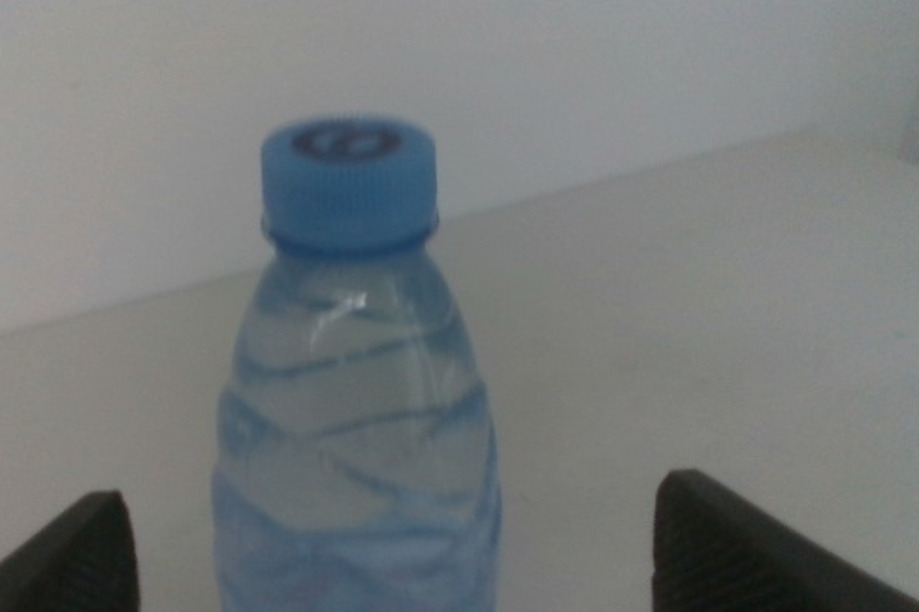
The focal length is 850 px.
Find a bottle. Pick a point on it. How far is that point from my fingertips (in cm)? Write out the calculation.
Where the fingertips would meet: at (406, 534), depth: about 11.9 cm
Bottle: at (322, 586), depth: about 27.7 cm
Ahead = object depth - fingertip depth = 27.7 - 11.9 = 15.8 cm
Right of the fingertips: about -2.2 cm
Down from the fingertips: about 5.5 cm
Straight-line distance = sqrt(ahead^2 + right^2 + down^2) = sqrt(15.8^2 + (-2.2)^2 + 5.5^2) = 16.9 cm
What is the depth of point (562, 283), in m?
0.465
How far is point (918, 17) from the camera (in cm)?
65.2
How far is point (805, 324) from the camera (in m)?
0.427
